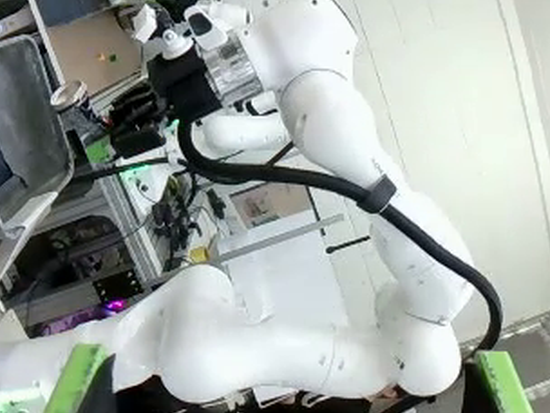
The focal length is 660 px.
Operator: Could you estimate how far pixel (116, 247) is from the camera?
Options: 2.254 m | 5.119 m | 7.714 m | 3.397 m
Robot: 2.254 m
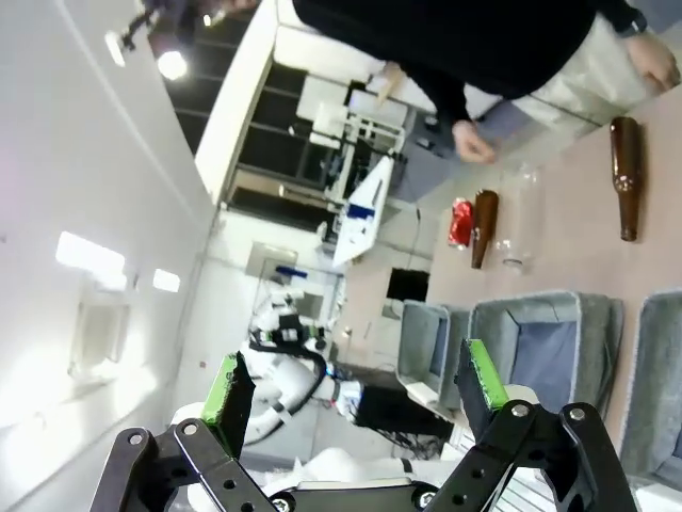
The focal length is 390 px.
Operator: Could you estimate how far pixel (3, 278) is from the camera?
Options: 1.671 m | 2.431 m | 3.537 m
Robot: 1.671 m
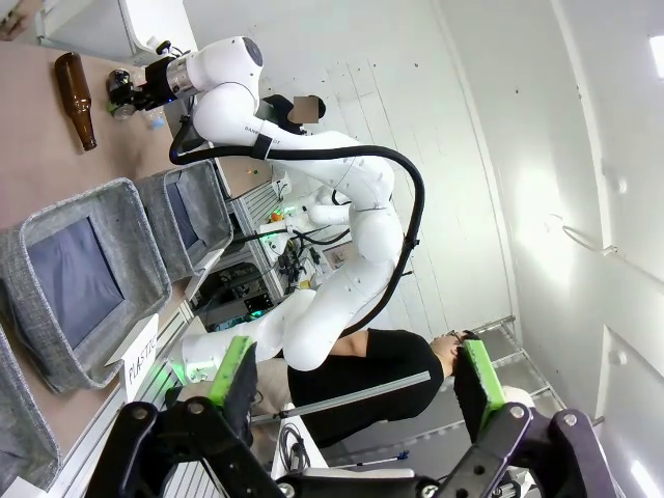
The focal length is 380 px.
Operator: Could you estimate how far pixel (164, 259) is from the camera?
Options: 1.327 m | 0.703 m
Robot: 0.703 m
